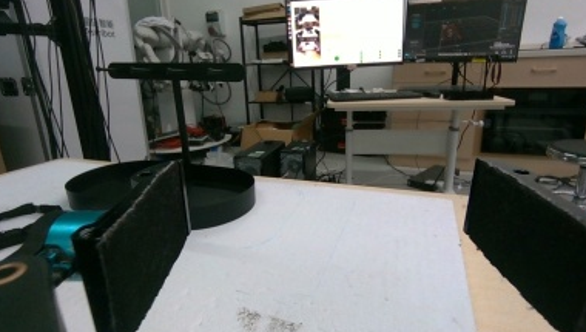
The surface at (227, 5) sits deeper in the scene than the surface at (526, 267), by 3.23 m.
Of the surface at (14, 192) and the surface at (281, 98), the more distant from the viewpoint is the surface at (281, 98).
Of the surface at (366, 147) and the surface at (321, 104), the more remote from the camera is the surface at (321, 104).
